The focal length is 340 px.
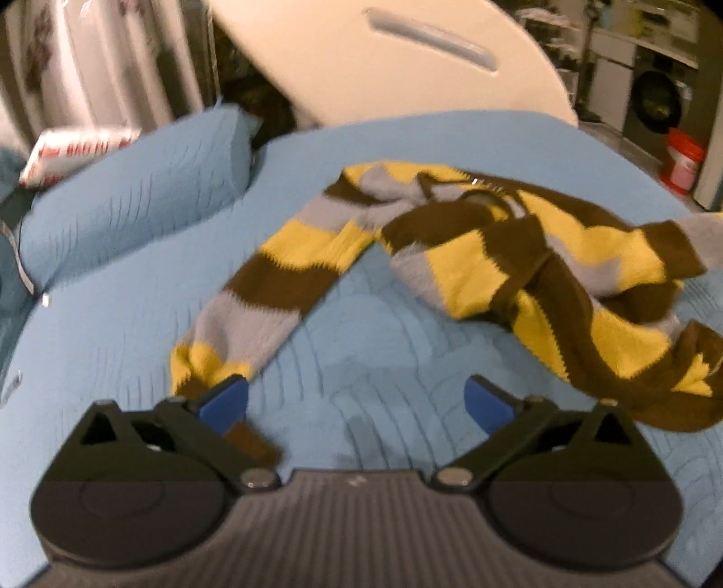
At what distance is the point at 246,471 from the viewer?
6.3 centimetres

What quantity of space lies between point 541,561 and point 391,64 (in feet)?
3.220

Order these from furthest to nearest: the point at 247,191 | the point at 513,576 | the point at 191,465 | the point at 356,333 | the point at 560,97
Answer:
the point at 560,97 > the point at 247,191 > the point at 356,333 > the point at 191,465 > the point at 513,576

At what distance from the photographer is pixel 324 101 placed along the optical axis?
0.798m

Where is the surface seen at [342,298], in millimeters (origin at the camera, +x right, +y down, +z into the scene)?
(-15, -9, 318)

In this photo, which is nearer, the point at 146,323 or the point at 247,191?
the point at 146,323

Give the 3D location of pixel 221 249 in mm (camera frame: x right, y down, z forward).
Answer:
(-178, -76, 411)

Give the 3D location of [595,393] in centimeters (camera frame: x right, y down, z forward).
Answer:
(18.9, 6.8, 21.3)

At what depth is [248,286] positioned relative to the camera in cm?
32.7

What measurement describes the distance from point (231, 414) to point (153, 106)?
5.143ft

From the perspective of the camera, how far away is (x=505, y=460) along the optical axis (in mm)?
66

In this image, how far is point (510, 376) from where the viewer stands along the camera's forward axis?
0.821 ft

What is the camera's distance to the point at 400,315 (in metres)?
0.304

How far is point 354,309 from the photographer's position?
0.310m

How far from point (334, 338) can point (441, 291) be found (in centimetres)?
10.1

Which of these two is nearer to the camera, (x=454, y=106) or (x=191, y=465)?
(x=191, y=465)

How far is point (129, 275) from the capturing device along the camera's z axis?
41.5 centimetres

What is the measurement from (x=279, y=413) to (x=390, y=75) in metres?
0.882

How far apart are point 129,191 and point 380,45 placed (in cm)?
70.4

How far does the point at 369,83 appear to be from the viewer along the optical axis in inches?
30.22

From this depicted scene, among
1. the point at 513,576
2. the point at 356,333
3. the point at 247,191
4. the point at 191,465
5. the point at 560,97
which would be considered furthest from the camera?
the point at 560,97

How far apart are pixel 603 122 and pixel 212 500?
11.496ft
